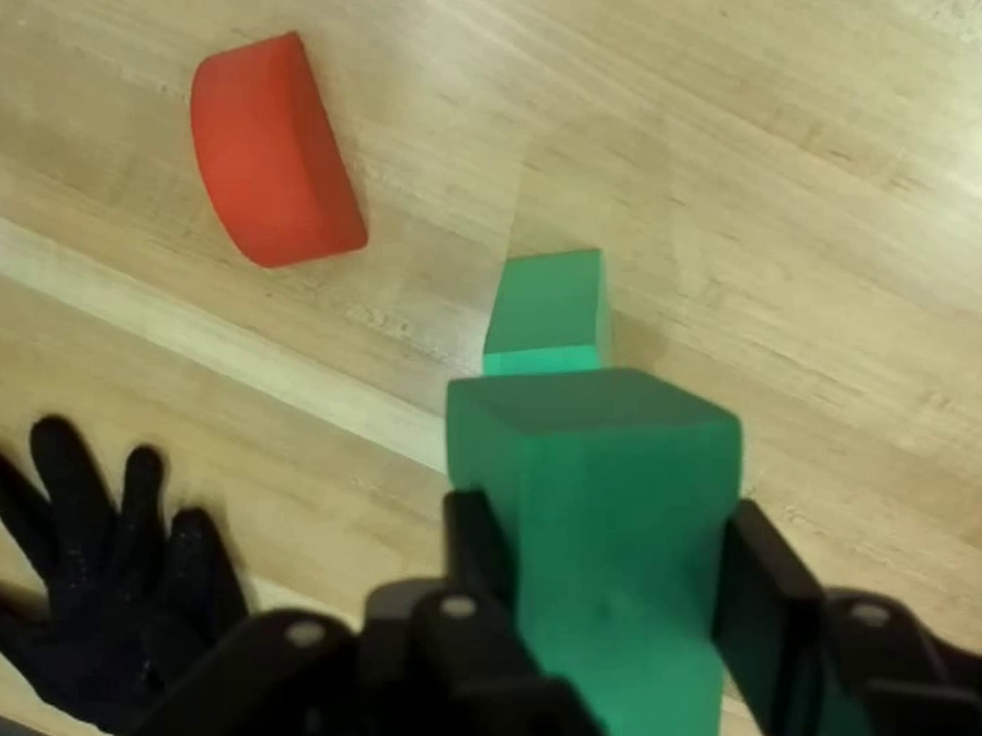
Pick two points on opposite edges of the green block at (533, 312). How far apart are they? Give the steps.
True size ≈ 3.9 cm
Endpoints: (492, 315), (608, 309)
Size in pixels = √((608 - 492)² + (315 - 309)²) = 116 px
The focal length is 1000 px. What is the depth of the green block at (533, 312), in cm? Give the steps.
Depth = focal length × true size / size in pixels = 1000 × 3.9 / 116 = 33.6 cm
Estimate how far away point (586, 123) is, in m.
0.35
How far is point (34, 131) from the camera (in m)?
0.39
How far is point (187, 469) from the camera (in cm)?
47.1
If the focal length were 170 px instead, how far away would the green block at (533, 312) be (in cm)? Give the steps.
Depth = focal length × true size / size in pixels = 170 × 3.9 / 116 = 5.7 cm
